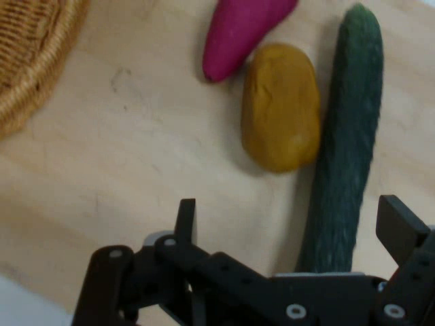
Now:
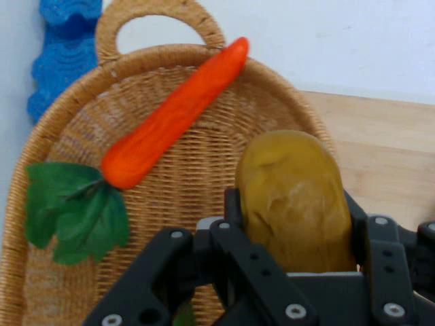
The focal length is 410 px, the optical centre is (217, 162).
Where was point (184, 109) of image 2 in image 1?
out of view
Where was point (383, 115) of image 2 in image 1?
out of view
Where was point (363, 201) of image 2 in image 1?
out of view
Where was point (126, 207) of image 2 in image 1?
out of view
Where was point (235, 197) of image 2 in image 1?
moved
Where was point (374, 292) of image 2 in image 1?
on the gripper
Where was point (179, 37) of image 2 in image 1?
out of view
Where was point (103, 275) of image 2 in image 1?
out of view
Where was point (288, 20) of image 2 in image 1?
out of view
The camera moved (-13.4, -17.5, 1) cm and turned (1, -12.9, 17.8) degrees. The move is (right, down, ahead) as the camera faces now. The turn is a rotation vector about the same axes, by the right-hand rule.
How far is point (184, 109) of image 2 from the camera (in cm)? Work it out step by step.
Same point in image 1: out of view, so can't triangulate
Depth ≈ 33.1 cm
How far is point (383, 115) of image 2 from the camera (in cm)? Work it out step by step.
Same point in image 1: out of view, so can't triangulate
Depth ≈ 37.1 cm
